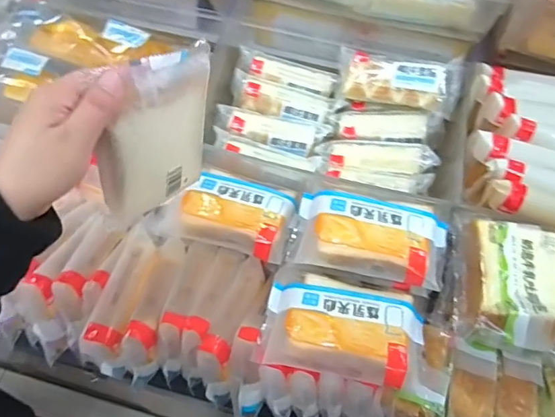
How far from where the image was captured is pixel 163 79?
13.70 inches

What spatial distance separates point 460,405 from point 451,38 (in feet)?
1.350

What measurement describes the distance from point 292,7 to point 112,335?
41.7 centimetres

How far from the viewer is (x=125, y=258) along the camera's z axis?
0.468m

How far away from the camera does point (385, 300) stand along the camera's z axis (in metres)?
0.444

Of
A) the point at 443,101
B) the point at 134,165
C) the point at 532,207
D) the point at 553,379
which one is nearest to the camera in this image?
the point at 134,165

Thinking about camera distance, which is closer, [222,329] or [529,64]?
[222,329]

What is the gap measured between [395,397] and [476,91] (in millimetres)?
349

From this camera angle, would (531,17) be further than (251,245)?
Yes

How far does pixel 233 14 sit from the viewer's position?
0.681m

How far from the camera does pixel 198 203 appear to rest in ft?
1.612

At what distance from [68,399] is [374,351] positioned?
1218 mm

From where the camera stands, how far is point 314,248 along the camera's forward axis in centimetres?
44.7

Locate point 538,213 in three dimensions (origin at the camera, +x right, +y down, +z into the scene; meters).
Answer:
(0.279, 0.005, 0.519)

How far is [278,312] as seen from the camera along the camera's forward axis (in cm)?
44.0

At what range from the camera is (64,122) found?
29.5 centimetres

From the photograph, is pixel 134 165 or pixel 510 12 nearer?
pixel 134 165

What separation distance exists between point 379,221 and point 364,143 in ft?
0.533

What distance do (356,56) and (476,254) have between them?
290mm

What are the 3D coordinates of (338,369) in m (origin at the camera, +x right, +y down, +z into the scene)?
(0.051, 0.134, 0.402)

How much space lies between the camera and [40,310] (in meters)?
0.461

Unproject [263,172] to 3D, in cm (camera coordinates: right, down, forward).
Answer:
(-1.7, -4.2, 57.5)

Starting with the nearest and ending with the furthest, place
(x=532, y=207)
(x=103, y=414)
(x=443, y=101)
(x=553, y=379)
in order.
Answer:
(x=553, y=379), (x=532, y=207), (x=443, y=101), (x=103, y=414)
